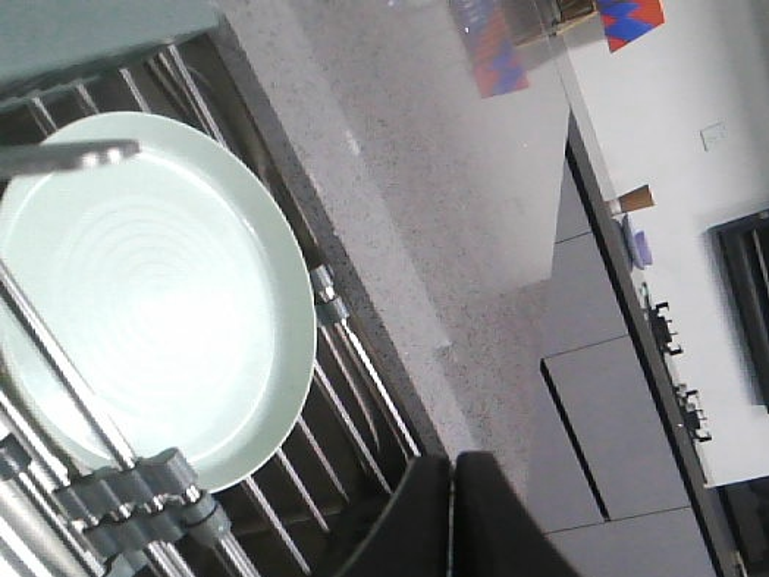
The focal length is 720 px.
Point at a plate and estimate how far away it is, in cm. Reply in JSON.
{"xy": [157, 260], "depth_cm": 38.7}
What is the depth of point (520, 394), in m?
0.74
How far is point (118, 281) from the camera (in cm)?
36.3
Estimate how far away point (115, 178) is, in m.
0.37
